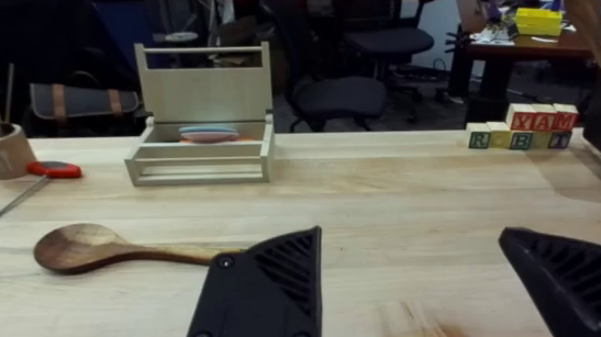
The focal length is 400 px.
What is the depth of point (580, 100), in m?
2.999
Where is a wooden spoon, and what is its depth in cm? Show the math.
Location: (79, 247)
Opposite edges: (34, 249), (219, 249)
Apparent size = 219 − 34 = 185 px
Actual size ≈ 19.2 cm
Depth = focal length × actual size / apparent size = 400 × 19.2 / 185 = 41.5 cm
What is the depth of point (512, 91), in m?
3.125
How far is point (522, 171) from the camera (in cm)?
56.1
